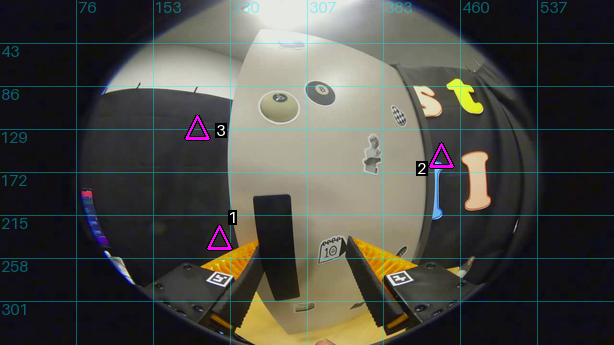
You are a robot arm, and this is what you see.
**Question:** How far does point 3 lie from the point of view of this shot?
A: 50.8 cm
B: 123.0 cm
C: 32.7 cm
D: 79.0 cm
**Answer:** D: 79.0 cm

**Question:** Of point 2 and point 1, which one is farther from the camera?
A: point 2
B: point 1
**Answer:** B: point 1

